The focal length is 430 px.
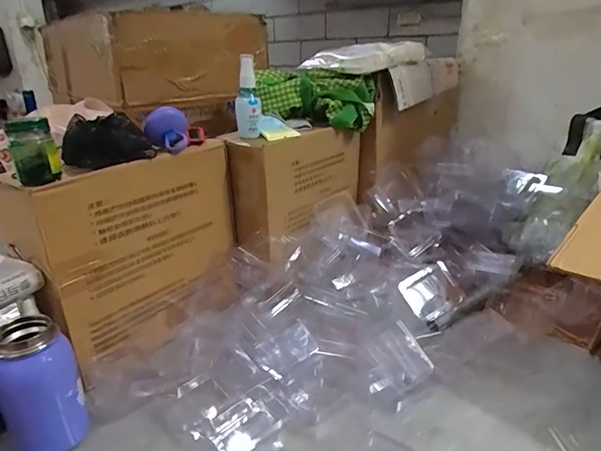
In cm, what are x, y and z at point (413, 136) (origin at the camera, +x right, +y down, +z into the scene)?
(25.4, -20.0, 96.9)

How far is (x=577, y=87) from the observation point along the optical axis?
34.25 inches

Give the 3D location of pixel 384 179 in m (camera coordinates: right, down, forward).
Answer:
(0.166, -0.092, 0.854)

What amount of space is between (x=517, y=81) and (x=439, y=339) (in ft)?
2.188

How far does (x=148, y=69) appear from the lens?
808 millimetres

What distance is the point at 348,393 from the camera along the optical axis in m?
0.531

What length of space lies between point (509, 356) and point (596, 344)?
0.128 metres

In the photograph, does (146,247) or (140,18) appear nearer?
(146,247)

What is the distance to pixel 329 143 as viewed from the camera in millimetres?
764

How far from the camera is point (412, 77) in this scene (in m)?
0.834

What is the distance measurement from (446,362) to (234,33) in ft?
2.365

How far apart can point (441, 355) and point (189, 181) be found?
43.0 cm

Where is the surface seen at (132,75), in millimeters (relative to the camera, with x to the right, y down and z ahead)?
(-301, -268, 771)

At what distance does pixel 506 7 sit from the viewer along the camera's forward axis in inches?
36.74

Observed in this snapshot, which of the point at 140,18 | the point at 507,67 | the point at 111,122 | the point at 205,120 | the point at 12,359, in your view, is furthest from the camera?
the point at 507,67

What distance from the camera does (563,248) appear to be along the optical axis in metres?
0.505

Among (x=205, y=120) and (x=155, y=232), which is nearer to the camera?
(x=155, y=232)

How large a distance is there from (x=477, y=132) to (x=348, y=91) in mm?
457

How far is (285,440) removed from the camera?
1.542 ft

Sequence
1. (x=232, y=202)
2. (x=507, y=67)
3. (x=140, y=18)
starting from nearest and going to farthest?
(x=232, y=202) → (x=140, y=18) → (x=507, y=67)

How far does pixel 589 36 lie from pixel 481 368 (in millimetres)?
684

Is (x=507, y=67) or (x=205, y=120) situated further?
(x=507, y=67)

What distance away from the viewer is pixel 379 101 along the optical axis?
0.799 meters
